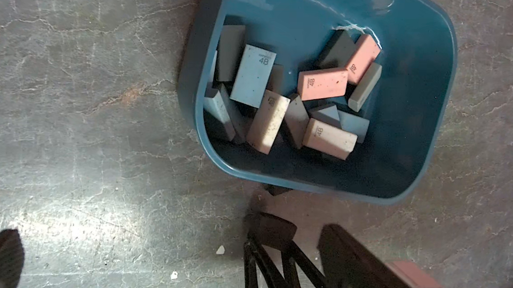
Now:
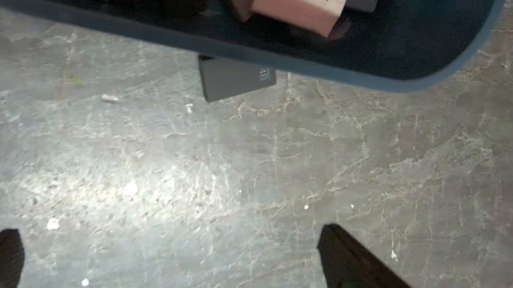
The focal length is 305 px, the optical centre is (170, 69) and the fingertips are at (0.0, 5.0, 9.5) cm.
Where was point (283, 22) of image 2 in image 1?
[319, 151]
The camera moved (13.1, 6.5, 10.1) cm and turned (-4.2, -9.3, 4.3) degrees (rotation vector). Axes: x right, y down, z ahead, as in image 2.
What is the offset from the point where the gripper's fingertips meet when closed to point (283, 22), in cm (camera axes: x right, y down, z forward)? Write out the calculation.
Same point in image 1: (319, 151)
Lens distortion: small
Corrected for the turn = (319, 151) rotated by (4.2, 9.3, -4.3) degrees = (389, 120)
Parallax in x = 389 − 283 = 106 px
Pixels from centre = 389 − 170 = 219 px
Depth = (focal length × move right − pixels from centre × move ahead) ÷ parallax = (305 × 13.1 − 219 × 10.1) ÷ 106 = (3995.5 − 2211.9) ÷ 106 = 1783.6 ÷ 106 = 16.8 cm
Right of the camera = (x − centre x) × depth ÷ focal length = (283 − 170) × 16.8 ÷ 305 = 6.2 cm
Down from the camera = (y − centre y) × depth ÷ focal length = (22 − 69) × 16.8 ÷ 305 = -2.6 cm
From the fingertips = (right, down, depth) − fingertips = (6.2, -2.6, 16.8) − (0.0, 5.0, 9.5) = (6.2, -7.6, 7.3) cm
Between the fingers? no
